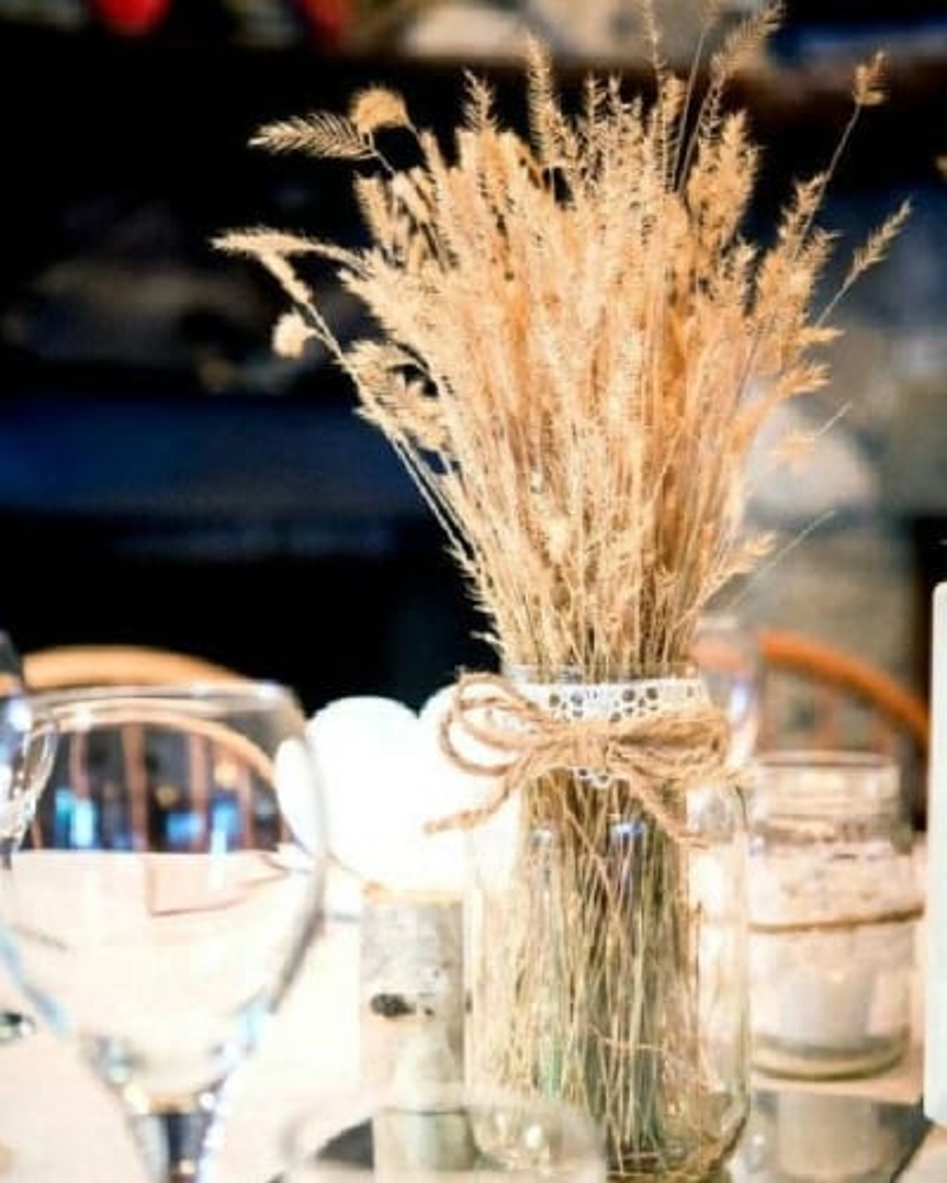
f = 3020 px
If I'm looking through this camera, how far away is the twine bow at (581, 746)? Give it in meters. 1.046 m
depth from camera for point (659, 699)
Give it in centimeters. 105.8 cm
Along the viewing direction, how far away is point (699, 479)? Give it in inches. 42.0 in
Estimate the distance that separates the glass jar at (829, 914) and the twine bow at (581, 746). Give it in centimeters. 18.9 cm
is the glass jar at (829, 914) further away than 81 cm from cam Yes
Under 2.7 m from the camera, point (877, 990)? Yes
